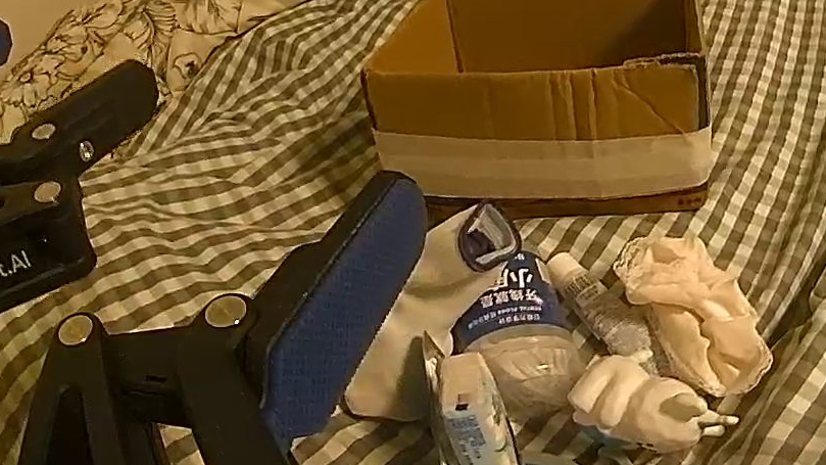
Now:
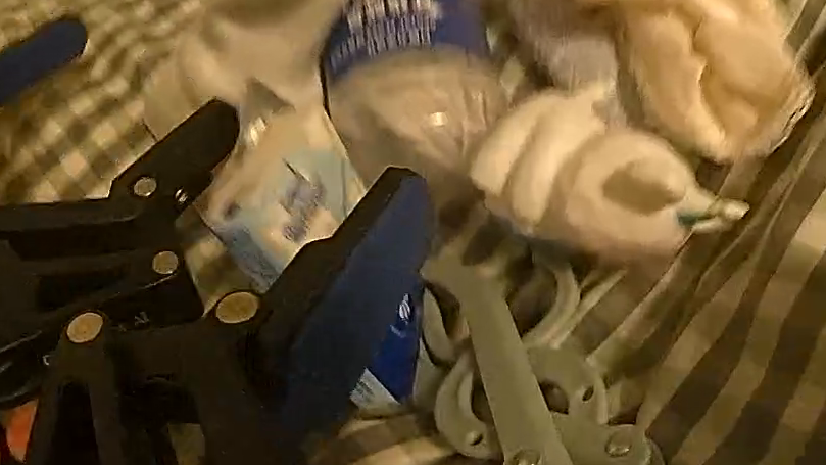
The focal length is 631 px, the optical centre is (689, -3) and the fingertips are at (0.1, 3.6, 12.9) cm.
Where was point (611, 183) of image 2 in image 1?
[664, 405]
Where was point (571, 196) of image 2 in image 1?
[639, 413]
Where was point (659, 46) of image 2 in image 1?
[680, 330]
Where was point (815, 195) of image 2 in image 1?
[778, 413]
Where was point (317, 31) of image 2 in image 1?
[463, 308]
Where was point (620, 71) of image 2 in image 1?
[653, 342]
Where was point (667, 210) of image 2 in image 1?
[692, 420]
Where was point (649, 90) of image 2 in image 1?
[673, 354]
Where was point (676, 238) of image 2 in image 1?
[695, 437]
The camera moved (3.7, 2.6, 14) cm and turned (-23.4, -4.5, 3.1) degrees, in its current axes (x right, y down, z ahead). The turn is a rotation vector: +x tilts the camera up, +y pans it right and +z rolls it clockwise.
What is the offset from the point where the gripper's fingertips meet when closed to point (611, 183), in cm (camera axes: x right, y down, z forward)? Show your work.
Same point in image 1: (664, 405)
Lens distortion: large, but it has little effect on this depth
Without the rotation = (664, 405) rotated by (23.4, 4.5, -3.1) degrees = (727, 102)
Shift in x = 727 - 611 = 116 px
Pixels from centre = 727 - 689 = 38 px
Depth = (focal length * move right - pixels from centre * move ahead) / shift = (631 * 3.7 - 38 * 14) / 116 = (2334.7 - 532) / 116 = 1802.7 / 116 = 15.5 cm
Right of the camera: about -2.0 cm
Down from the camera: about 4.7 cm
Offset = (right, down, depth) - fingertips = (-2.0, 4.7, 15.5) - (0.1, 3.6, 12.9) = (-2.1, 1.1, 2.6) cm
If I closed now, would that point be between the fingertips? no
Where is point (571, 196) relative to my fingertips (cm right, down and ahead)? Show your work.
Same point in image 1: (639, 413)
Lens distortion: large, but it has little effect on this depth
Without the rotation = (639, 413) rotated by (23.4, 4.5, -3.1) degrees = (706, 108)
Shift in x = 706 - 571 = 135 px
Pixels from centre = 706 - 689 = 17 px
Depth = (focal length * move right - pixels from centre * move ahead) / shift = (631 * 3.7 - 17 * 14) / 135 = (2334.7 - 238) / 135 = 2096.7 / 135 = 15.5 cm
Right of the camera: about -3.1 cm
Down from the camera: about 5.1 cm
Offset = (right, down, depth) - fingertips = (-3.1, 5.1, 15.5) - (0.1, 3.6, 12.9) = (-3.2, 1.5, 2.6) cm
If I closed now, would that point be between the fingertips? no
